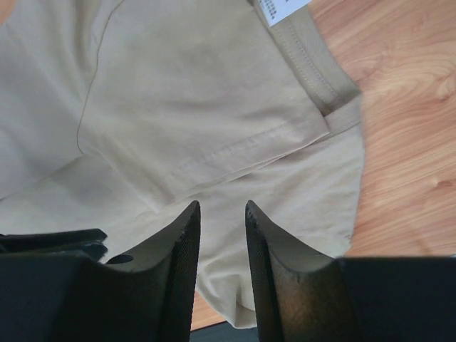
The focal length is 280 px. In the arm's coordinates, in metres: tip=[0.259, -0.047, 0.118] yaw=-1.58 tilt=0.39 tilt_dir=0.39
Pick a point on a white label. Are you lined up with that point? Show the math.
White label: pixel (276, 10)
Spot straight below the gripper: (242, 136)
Offset right in the image ~ 0.020 m
Offset up in the image ~ 0.095 m
Image right, in the arm's axes = (cos(yaw), sin(yaw)) = (cos(-1.58), sin(-1.58)) = (-0.009, -1.000)
Image up, in the arm's axes = (-sin(yaw), cos(yaw)) = (1.000, -0.009)
Move = offset right * image right + offset up * image up = 0.020 * (-0.009, -1.000) + 0.095 * (1.000, -0.009) = (0.095, -0.021) m
Target = tip + move = (0.259, -0.047) + (0.095, -0.021) = (0.354, -0.068) m
Distance to move = sqrt(0.095**2 + (-0.021)**2) = 0.097 m
Lined up (within 0.02 m)? 0.097 >= 0.02, so no
